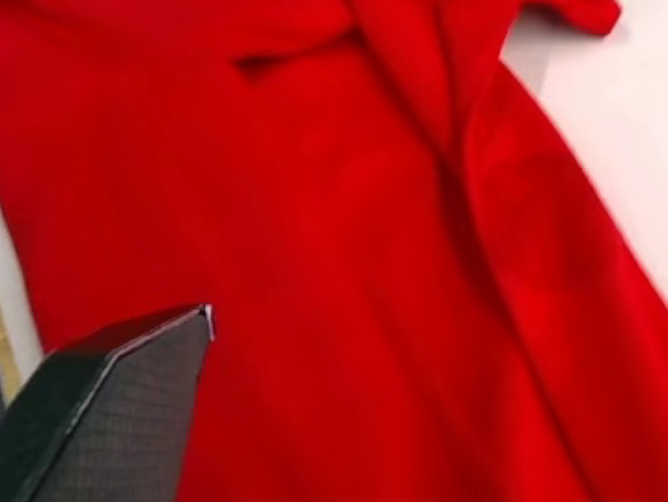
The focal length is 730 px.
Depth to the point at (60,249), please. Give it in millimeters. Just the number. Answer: 196
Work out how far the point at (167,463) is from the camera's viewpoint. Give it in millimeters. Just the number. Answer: 89
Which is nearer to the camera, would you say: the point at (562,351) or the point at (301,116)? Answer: point at (562,351)
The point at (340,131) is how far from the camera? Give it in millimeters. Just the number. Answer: 221
